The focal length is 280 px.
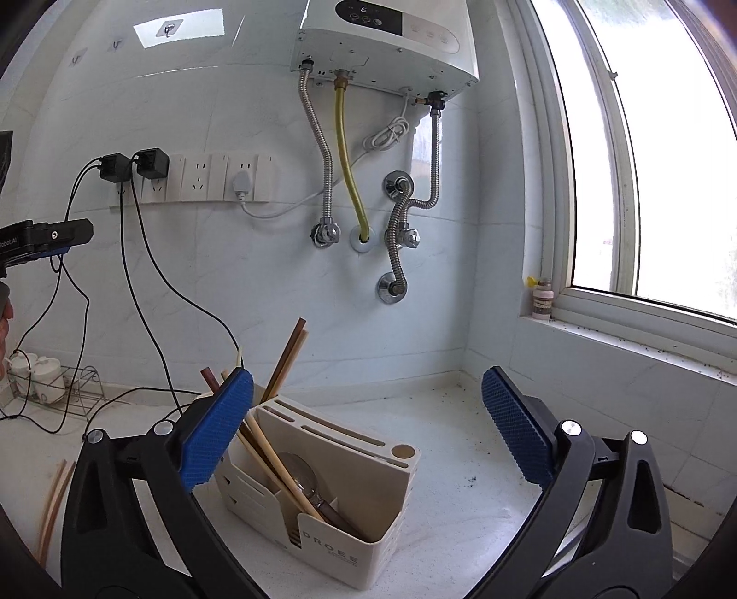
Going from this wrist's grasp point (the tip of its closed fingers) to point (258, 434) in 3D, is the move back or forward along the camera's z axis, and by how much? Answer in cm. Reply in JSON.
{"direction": "forward", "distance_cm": 4.2}

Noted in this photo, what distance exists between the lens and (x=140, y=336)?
16.28 inches

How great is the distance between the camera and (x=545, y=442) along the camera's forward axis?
2.45 inches

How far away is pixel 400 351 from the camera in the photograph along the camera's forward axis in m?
0.599

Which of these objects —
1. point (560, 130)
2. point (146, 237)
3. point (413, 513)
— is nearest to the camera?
point (413, 513)

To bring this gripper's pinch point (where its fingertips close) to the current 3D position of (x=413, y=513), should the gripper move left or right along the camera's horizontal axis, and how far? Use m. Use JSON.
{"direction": "right", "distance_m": 0.060}

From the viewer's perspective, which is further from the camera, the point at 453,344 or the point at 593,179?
the point at 453,344

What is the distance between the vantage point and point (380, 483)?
179 millimetres

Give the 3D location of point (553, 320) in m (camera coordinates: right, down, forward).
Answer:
(0.366, 0.057, 0.463)

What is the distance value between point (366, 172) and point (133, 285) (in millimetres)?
501

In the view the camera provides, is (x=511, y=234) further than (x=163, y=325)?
Yes

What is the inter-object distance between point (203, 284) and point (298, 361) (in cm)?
23.4

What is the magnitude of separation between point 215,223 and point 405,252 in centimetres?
36.9

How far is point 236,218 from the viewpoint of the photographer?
0.449 meters

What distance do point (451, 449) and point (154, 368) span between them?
577 mm

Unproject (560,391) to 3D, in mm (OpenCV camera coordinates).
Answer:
(345, 179, 393)

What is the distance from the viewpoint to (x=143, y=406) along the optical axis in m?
0.408

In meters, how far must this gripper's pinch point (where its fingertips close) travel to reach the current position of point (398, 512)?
0.147

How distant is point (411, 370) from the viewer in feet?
2.024

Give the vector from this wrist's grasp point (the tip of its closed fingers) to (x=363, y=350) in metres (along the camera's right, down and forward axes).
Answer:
(-0.007, 0.085, 0.441)

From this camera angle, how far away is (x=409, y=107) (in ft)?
1.685

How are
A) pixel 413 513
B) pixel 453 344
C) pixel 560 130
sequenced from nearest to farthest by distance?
pixel 413 513, pixel 560 130, pixel 453 344

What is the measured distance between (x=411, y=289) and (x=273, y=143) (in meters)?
0.396

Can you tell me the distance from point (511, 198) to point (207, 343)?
0.670 meters

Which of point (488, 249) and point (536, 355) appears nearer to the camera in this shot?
point (536, 355)

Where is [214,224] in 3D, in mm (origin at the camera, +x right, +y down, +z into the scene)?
(-267, -118, 437)

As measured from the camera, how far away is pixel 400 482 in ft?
0.560
